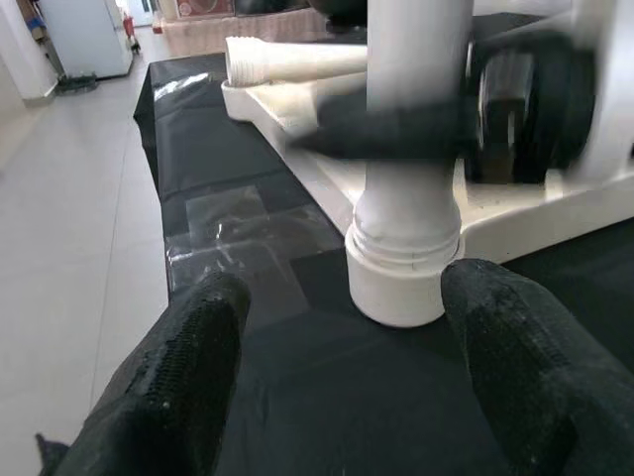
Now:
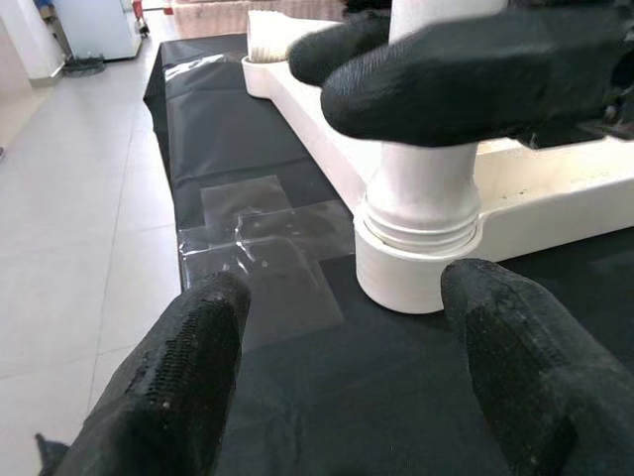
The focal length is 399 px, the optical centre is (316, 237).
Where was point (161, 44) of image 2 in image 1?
[150, 64]
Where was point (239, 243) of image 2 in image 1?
[219, 247]
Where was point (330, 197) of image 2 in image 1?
[303, 203]
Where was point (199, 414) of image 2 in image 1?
on the gripper
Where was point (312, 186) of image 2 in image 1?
[287, 194]
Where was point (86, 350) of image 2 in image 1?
[86, 362]
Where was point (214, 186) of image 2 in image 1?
[198, 198]
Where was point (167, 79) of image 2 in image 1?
[156, 99]
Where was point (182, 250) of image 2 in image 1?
[169, 256]
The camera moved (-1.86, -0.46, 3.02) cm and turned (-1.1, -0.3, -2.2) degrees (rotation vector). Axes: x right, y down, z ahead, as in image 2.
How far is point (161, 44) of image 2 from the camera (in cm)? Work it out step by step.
In image 1: (150, 64)
Lens distortion: small
With the camera's turn undone = (150, 64) rotated by (1.1, 0.3, 2.2) degrees = (158, 49)
Disparity in y = 49 - 44 = 5 px, too small to triangulate
Depth by eye ≈ 73.2 cm
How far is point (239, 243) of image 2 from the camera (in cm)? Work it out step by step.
In image 1: (219, 247)
Lens distortion: small
With the camera's turn undone = (219, 247) rotated by (1.1, 0.3, 2.2) degrees = (221, 236)
Disparity in x = 221 - 239 = -18 px
Pixels from centre = 221 - 316 = -95 px
Depth = (focal length * move right - pixels from centre * move ahead) / disparity = (399 * (-1.86) - (-95) * 3.02) / (-18) = (-742.14 - (-286.9)) / (-18) = -455.24 / (-18) = 25.3 cm
